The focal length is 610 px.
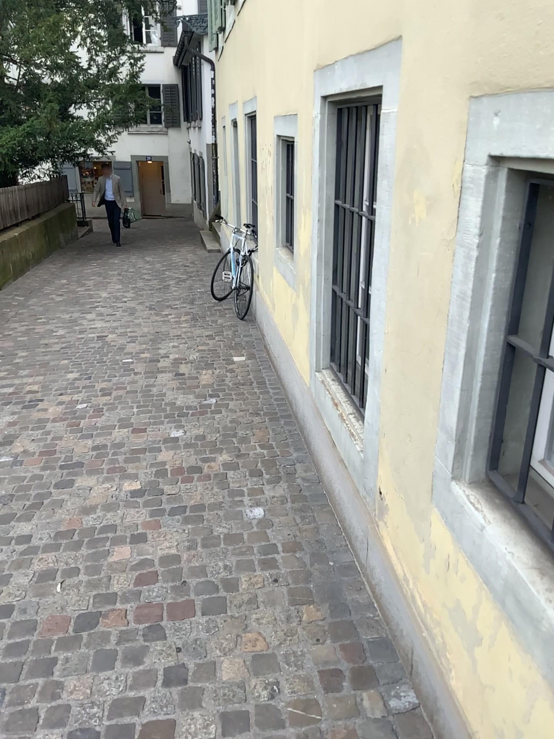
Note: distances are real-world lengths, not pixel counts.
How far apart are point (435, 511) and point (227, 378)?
319 cm

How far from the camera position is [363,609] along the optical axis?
86.1 inches

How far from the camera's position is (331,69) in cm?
250

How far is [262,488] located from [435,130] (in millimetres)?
2011

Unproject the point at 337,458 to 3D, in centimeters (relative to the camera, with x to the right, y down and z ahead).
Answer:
(29, 45, 282)

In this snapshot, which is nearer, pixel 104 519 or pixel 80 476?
pixel 104 519

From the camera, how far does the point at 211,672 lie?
75.8 inches

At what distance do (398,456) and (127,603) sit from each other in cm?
117

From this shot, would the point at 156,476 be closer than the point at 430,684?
No

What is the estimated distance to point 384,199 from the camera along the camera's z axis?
1.91 meters

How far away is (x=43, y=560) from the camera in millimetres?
2539

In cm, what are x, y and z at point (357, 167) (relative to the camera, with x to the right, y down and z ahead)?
(32, -76, 239)

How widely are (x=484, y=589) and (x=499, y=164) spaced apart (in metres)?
0.93

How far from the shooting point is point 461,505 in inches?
58.8

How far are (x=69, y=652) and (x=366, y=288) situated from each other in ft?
5.25

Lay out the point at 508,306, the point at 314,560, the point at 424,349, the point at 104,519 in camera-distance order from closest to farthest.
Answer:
the point at 508,306
the point at 424,349
the point at 314,560
the point at 104,519

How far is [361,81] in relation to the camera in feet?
6.90

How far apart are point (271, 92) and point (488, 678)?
4.25 m

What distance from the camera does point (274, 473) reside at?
3195 mm

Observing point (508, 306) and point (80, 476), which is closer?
point (508, 306)

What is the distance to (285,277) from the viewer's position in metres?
4.31

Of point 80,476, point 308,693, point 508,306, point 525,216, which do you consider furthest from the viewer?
point 80,476

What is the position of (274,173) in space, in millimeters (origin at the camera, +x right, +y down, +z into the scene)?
(-13, -1448, 4688)
